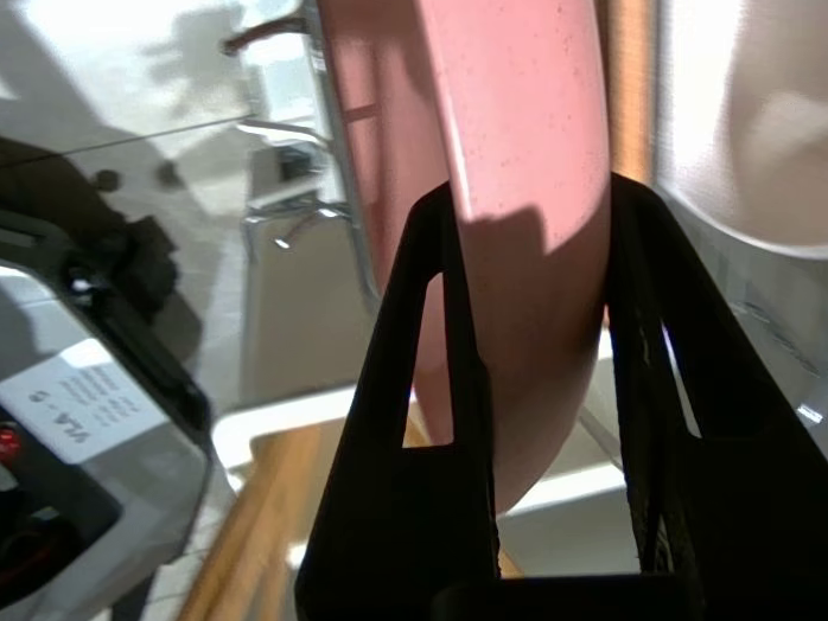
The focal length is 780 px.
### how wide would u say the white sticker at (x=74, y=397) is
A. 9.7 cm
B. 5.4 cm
A

